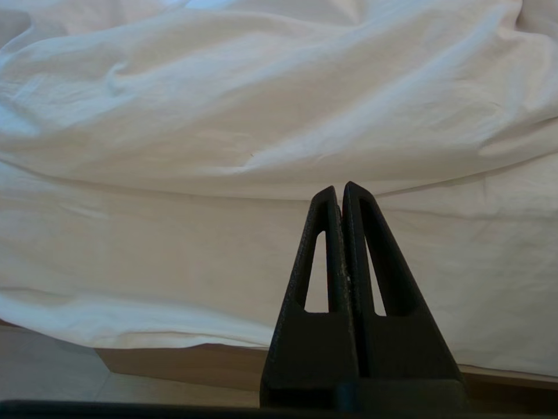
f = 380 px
From the viewpoint of this photo, pixel (170, 173) is 37.4 cm away.
Along the camera's viewing axis, pixel (13, 135) is 41.1 cm out.
The estimated depth of pixel (18, 90) from the camera is 39.9 cm.
Comparing pixel (170, 198) and pixel (144, 95), the smaller distance from the camera belongs to pixel (144, 95).
